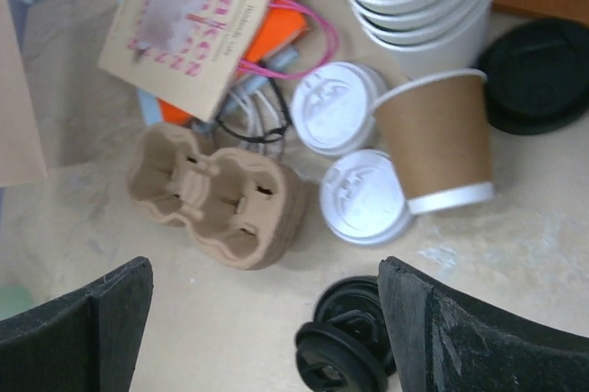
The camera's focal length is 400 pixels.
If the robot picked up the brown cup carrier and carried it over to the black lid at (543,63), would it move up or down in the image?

up

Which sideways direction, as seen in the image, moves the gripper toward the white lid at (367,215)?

right

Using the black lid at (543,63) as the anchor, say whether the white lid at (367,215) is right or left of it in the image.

left

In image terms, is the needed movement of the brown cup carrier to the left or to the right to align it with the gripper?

right

